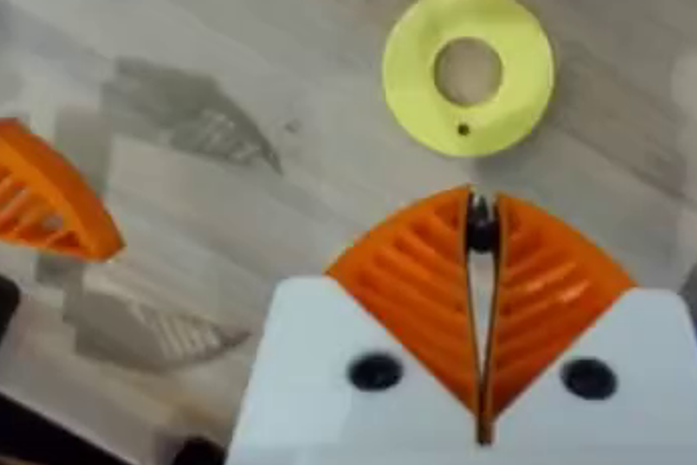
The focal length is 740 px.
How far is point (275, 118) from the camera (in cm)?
40.7
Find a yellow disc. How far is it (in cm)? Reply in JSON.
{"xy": [467, 67], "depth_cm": 39.3}
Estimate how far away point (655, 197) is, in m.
0.405
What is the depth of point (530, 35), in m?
0.375
